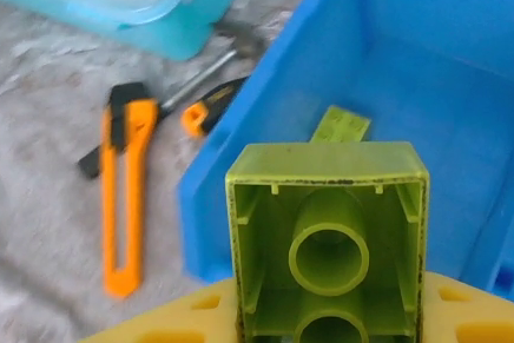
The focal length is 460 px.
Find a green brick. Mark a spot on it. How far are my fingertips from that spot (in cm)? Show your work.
Where the fingertips would meet: at (328, 300), depth ≈ 9.3 cm
Green brick: at (328, 217), depth ≈ 7.5 cm
Forward = object depth - fingertip depth = 7.5 - 9.3 = -1.8 cm
Right of the fingertips ≈ 0.0 cm
Down from the fingertips ≈ -2.1 cm
Total distance = √(forward² + right² + down²) = √((-1.8)² + 0.0² + (-2.1)²) = 2.8 cm
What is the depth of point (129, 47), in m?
0.404
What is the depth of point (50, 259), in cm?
33.1
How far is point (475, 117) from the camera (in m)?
0.327
